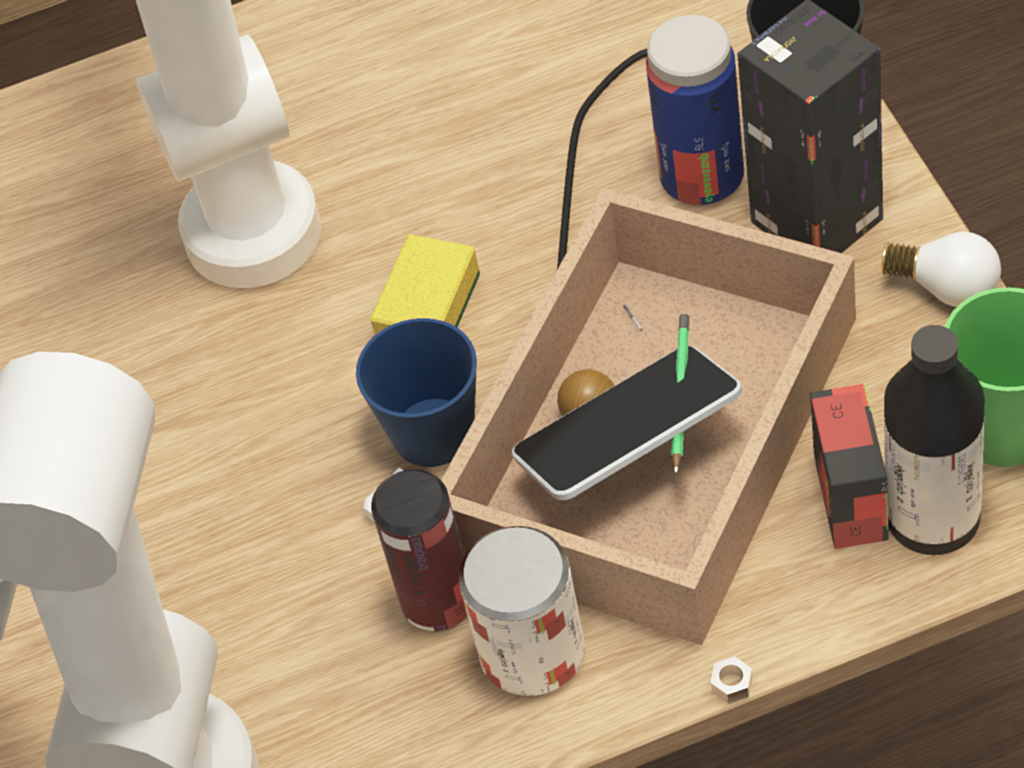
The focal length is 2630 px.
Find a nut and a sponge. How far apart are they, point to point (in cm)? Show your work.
Nut: at (730, 669), depth ≈ 179.8 cm
Sponge: at (427, 283), depth ≈ 199.4 cm
Offset across the image ≈ 34.5 cm
Depth offset = 199.4 - 179.8 = 19.6 cm
Distance = √(offset across the image² + depth offset²) = √(34.5² + 19.6²) = 39.7 cm
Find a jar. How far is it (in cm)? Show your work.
Position in the image: (695, 109)
Edge pixels: (651, 113), (738, 106)
Apparent size = √((738 - 651)² + (113 - 106)²) = 87 px
Actual size ≈ 6.5 cm
Distance = focal length × actual size / apparent size = 2630 × 6.5 / 87 = 196.5 cm
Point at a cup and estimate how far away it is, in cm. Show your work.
Position in the image: (421, 383)
Edge pixels: (361, 392), (475, 392)
Apparent size = 475 - 361 = 114 px
Actual size ≈ 8.5 cm
Distance = focal length × actual size / apparent size = 2630 × 8.5 / 114 = 196.1 cm
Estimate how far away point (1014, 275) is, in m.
2.957
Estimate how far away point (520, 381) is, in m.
1.896
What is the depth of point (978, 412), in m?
1.729
